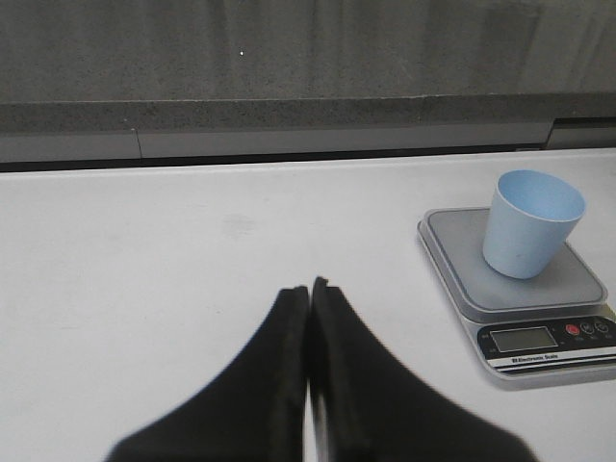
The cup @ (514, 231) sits 41.3 cm from the camera.
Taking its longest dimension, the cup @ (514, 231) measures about 10.0 cm.
